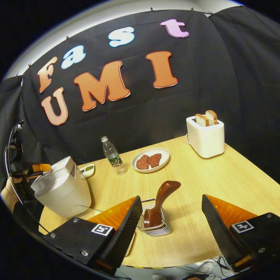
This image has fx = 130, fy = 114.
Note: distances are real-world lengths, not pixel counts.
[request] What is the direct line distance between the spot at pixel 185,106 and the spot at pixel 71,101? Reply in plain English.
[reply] Close to 83.8 cm.
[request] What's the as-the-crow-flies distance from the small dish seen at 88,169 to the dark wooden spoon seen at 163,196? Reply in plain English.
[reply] Somewhere around 72.9 cm.
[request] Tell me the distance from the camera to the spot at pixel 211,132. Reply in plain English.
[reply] 43.9 cm, roughly.
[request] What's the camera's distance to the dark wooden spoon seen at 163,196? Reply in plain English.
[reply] Looks like 20.6 cm.
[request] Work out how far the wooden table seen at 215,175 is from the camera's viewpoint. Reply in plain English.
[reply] Approximately 38.8 cm.
